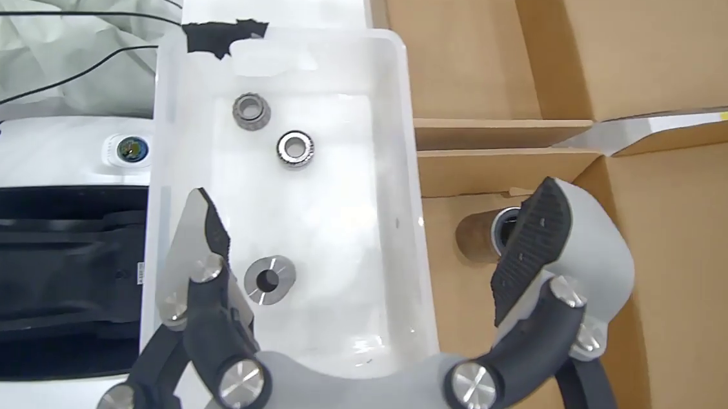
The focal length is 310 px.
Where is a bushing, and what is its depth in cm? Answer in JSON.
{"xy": [270, 280], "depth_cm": 25.8}
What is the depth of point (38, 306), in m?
0.49
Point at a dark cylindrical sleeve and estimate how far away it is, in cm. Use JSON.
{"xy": [479, 236], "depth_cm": 28.3}
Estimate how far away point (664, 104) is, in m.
0.30
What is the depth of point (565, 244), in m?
0.08
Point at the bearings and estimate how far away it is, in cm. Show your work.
Position in the image: (252, 110)
Opposite edges: (239, 97), (262, 126)
Span in the image = √((262 − 239)² + (126 − 97)²) = 37 px
Physical span ≈ 3.9 cm
Distance = focal length × physical span ÷ span in the image = 310 × 3.9 ÷ 37 = 32.7 cm
